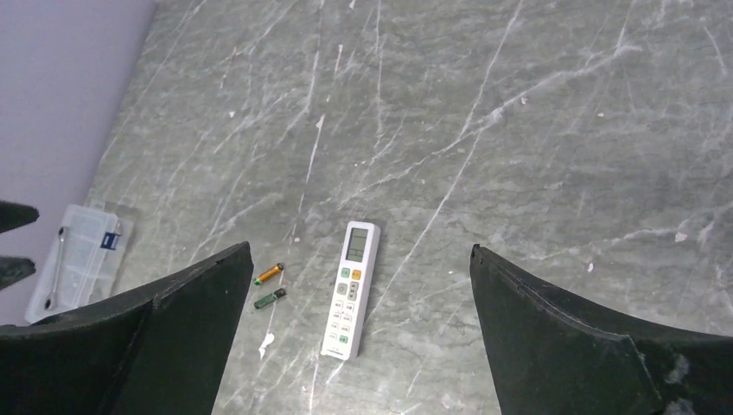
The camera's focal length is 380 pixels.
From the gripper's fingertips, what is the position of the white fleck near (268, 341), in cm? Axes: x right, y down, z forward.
-12.4, 14.8, 31.2
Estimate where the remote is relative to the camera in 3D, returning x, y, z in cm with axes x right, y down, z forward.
-2.8, 11.5, 40.6
